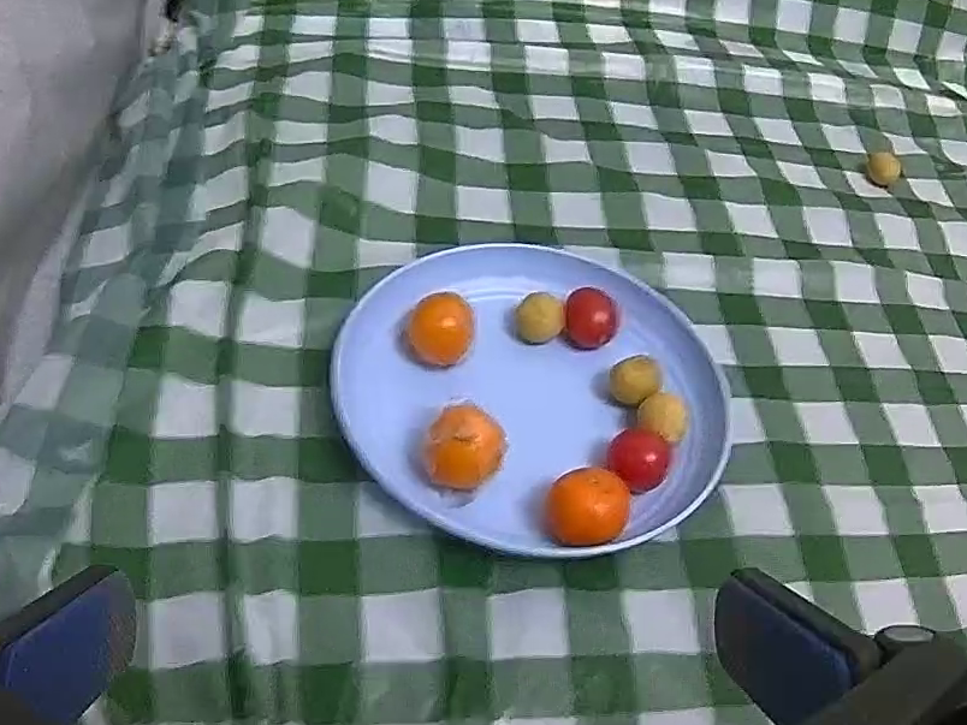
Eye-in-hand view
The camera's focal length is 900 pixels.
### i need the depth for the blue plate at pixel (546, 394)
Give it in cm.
About 45.0 centimeters from the camera.

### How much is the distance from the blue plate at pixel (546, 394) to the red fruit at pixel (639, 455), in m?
My estimate is 0.063 meters.

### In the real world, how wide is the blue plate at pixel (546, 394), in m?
It measures about 0.197 meters.

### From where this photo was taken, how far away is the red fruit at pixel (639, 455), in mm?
It's 407 millimeters away.

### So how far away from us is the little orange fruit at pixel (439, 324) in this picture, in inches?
It's 17.5 inches away.

